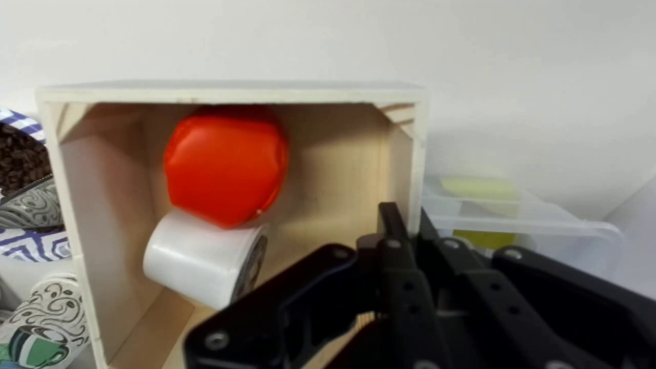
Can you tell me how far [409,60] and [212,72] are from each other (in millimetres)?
155

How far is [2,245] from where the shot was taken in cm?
34.9

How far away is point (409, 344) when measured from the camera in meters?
0.075

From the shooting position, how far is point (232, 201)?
144 mm

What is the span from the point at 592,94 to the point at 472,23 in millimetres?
108

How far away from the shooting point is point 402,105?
12.1 centimetres

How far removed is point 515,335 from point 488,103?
0.825 ft

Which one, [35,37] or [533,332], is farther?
[35,37]

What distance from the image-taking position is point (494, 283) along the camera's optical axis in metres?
0.099

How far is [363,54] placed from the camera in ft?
0.940

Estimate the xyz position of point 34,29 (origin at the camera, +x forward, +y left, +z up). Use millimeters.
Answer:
(299, 236, 125)

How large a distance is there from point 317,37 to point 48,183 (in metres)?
0.242

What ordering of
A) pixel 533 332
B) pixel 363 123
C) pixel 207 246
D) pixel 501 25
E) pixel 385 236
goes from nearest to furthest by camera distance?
1. pixel 533 332
2. pixel 385 236
3. pixel 207 246
4. pixel 363 123
5. pixel 501 25

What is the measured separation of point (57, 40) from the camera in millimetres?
302

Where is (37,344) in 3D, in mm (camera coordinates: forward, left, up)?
(343, 267, -144)

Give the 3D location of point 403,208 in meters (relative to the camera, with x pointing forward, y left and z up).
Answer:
(0.148, -0.029, -0.009)

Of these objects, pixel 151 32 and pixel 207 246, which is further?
pixel 151 32

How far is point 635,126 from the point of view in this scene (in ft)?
0.959

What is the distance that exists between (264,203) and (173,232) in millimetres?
44

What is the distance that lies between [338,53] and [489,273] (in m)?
0.226

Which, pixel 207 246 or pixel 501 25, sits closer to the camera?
pixel 207 246

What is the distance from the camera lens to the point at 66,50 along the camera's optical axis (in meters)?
0.305

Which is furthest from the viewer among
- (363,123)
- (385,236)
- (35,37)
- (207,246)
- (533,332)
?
(35,37)
